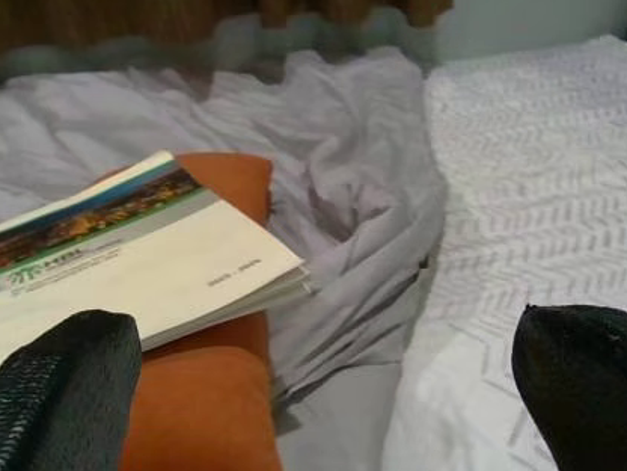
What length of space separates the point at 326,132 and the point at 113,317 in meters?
0.780

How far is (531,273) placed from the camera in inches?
24.30

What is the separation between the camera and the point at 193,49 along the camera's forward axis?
110.9cm

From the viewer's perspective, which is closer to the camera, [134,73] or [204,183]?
[204,183]

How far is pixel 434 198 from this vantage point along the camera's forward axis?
0.620 meters

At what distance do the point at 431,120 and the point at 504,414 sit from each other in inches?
22.99

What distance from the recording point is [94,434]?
0.251 ft

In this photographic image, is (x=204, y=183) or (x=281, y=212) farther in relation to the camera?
(x=281, y=212)

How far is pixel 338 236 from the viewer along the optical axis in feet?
2.170

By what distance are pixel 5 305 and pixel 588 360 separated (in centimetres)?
41.1

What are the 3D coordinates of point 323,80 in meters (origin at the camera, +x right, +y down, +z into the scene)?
(0.015, -0.254, 1.030)

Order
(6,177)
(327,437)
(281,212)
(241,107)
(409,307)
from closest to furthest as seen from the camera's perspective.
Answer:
(327,437), (409,307), (281,212), (6,177), (241,107)

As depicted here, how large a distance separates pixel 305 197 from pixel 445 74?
505 mm

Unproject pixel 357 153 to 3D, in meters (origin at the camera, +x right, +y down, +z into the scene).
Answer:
(0.056, -0.103, 0.783)

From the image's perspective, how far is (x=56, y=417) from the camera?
6.6 centimetres

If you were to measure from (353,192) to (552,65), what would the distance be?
0.638m

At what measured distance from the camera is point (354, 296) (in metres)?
0.482

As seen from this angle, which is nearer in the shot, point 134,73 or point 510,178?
point 510,178

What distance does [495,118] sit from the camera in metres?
0.941

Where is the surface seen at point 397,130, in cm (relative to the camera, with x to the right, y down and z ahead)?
(11.5, -14.3, 86.0)

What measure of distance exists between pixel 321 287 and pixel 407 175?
1.014ft

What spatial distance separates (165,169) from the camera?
57.2cm

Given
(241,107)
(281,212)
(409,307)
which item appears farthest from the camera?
(241,107)
